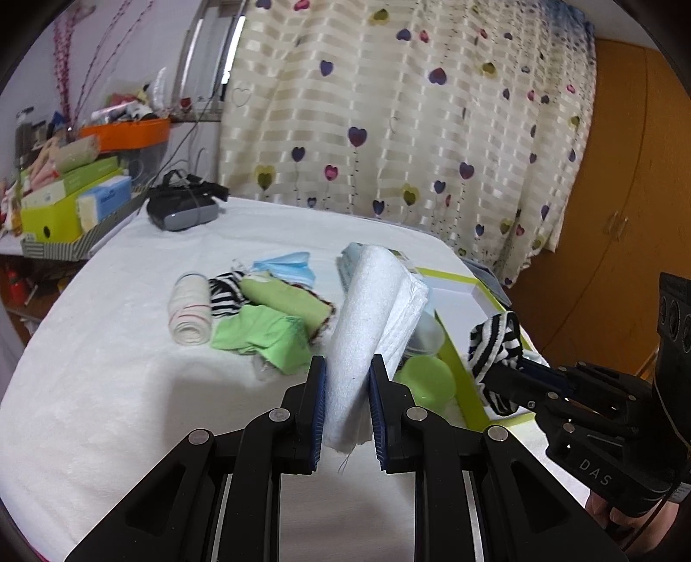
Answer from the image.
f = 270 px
Q: What's the camera depth reading for the surface at column 530, row 115? No need to be exact. Spell it out.
A: six hundred thirty-eight millimetres
Q: Quick one: depth of the surface at column 147, row 221? No need to be exact. Spell it out.
A: four hundred fourteen millimetres
Q: Can you tell how far the surface at column 391, row 259 is from the camera? No need to be exact. Spell it out.
A: one hundred thirty-four millimetres
Q: The surface at column 145, row 184 — depth? No need to be exact. Spell it out.
A: five hundred ninety-one millimetres
Q: Can you see whether the surface at column 420, row 206 or the surface at column 246, row 422 is farther from the camera?
A: the surface at column 420, row 206
Q: Depth of the surface at column 499, row 403 from the viewer? No need to be exact. Spell it out.
A: one hundred thirty-nine millimetres
